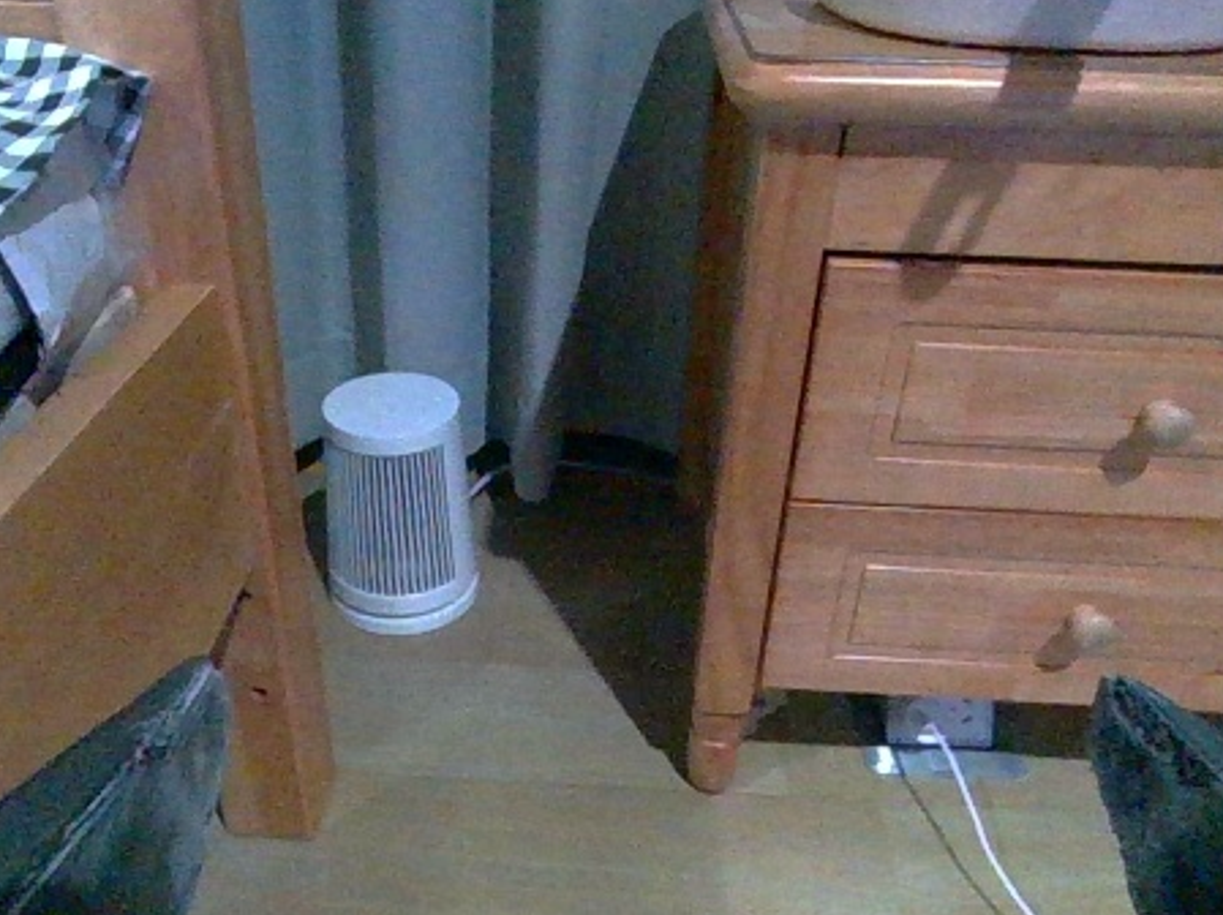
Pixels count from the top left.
**Question:** If you measured the white slatted canister with a tape, what would you get along its longest side? Tell me briefly.
**Answer:** 21.5 centimetres end to end.

**Question:** How wide is the white slatted canister from the gripper's point of view? Answer in a sentence.
**Answer:** It measures about 11.4 centimetres.

**Question:** Distance of the curtain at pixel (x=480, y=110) from the lens? Tell me briefly.
**Answer:** Depth: 82.3 centimetres.

**Question:** Work out how far the white slatted canister is from the camera's viewpoint. Tell me briefly.
**Answer:** 85.4 centimetres from the camera.

